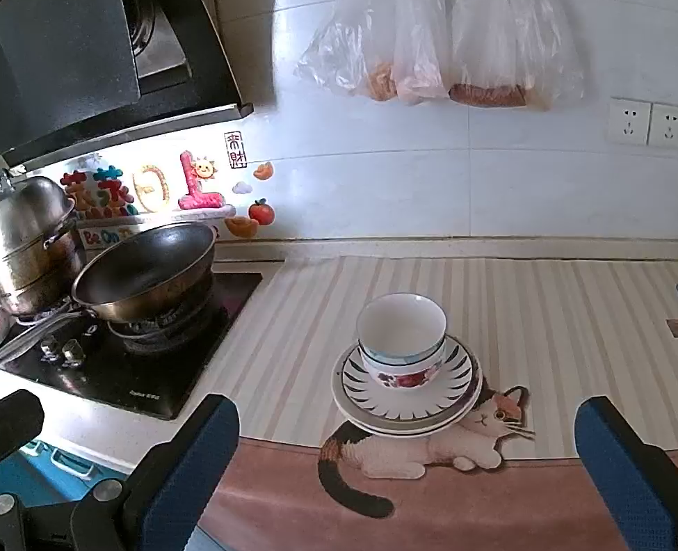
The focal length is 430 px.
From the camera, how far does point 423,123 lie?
2.297ft

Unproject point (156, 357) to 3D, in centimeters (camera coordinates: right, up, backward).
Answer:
(-31.7, -13.8, -69.1)

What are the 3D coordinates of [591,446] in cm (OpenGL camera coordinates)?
(6.6, -4.7, -9.5)

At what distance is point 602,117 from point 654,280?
1.058 feet

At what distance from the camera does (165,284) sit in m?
0.634

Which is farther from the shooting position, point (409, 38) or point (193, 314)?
point (193, 314)

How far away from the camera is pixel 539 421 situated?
484 millimetres

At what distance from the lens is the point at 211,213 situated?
0.903 metres

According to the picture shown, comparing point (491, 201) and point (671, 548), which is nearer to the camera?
point (671, 548)

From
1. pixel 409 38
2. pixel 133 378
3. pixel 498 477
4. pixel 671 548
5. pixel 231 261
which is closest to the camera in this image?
pixel 671 548

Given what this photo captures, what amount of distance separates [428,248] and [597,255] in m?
0.343

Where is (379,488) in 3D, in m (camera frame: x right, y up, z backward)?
(0.039, -0.243, -0.452)

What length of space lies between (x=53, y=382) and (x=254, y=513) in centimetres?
48.2

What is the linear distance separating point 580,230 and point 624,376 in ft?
1.101

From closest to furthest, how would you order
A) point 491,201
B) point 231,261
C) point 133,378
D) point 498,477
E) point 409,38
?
point 498,477
point 409,38
point 133,378
point 491,201
point 231,261

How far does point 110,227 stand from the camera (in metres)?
0.991

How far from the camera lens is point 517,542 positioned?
1.300 ft

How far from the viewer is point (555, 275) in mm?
724

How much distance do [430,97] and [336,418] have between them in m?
0.478

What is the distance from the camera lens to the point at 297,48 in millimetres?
672

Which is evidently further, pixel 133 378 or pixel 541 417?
pixel 133 378

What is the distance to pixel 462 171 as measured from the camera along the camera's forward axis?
734 mm

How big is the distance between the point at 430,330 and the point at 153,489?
439 mm
